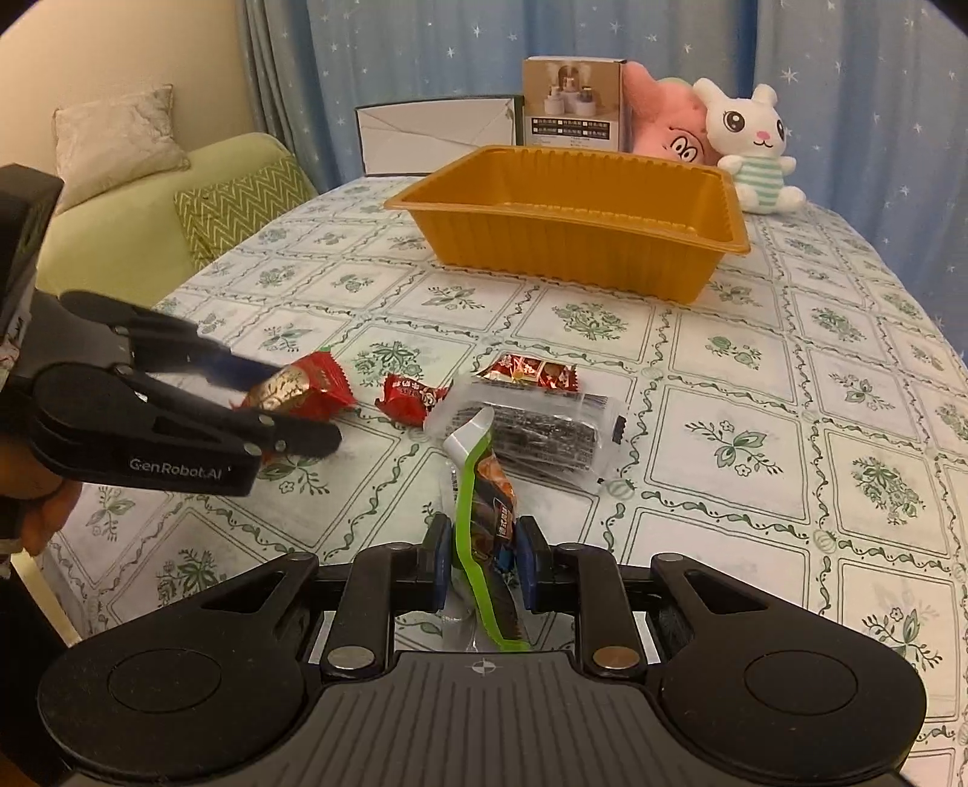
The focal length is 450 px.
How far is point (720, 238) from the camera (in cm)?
28.6
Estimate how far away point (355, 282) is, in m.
0.362
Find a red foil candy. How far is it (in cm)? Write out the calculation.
Location: (408, 400)
Endpoints: (404, 424), (415, 380)
Span in pixels = sqrt((415 - 404)^2 + (424 - 380)^2) = 45 px
Physical span ≈ 2.3 cm
Distance from the camera = focal length * physical span / span in pixels = 450 * 2.3 / 45 = 23.0 cm
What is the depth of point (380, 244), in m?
0.422
